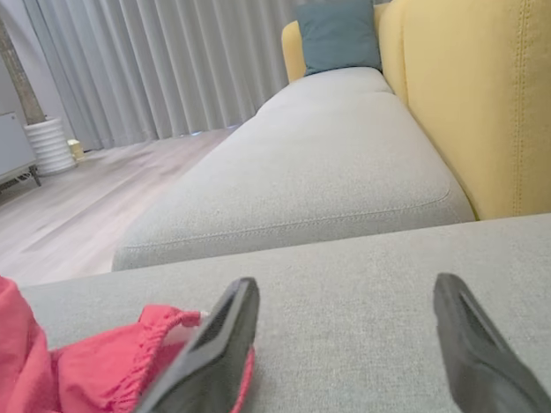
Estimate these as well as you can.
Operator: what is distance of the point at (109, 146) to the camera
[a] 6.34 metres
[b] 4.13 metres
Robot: b
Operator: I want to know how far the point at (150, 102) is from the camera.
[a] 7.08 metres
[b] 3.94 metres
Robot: b
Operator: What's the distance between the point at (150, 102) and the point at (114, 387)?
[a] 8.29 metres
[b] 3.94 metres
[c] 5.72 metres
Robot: b
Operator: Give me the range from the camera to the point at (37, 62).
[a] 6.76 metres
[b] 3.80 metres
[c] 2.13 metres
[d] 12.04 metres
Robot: b
